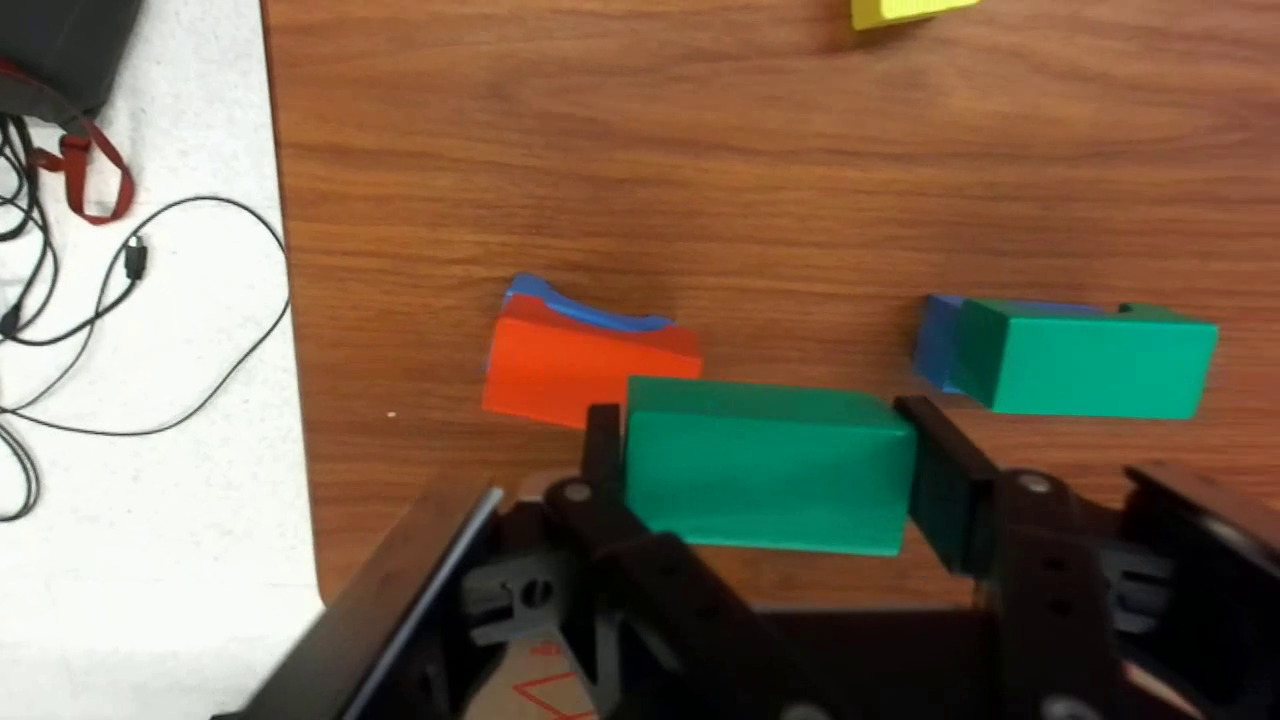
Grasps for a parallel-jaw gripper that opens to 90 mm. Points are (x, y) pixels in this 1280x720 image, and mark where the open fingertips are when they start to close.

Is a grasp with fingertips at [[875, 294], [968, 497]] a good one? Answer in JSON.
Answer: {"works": false, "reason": "slips"}

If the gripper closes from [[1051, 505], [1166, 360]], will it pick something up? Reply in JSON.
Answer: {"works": false, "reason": "slips"}

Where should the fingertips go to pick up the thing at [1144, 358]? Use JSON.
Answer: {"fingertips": [[1023, 432], [1087, 239]]}

